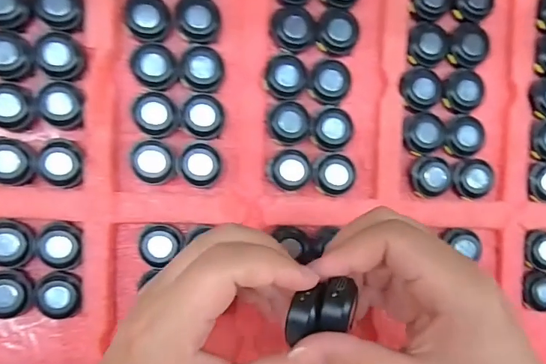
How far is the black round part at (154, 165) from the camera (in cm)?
28.0
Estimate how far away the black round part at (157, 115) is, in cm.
27.8
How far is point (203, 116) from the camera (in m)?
0.279
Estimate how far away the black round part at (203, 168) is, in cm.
28.3
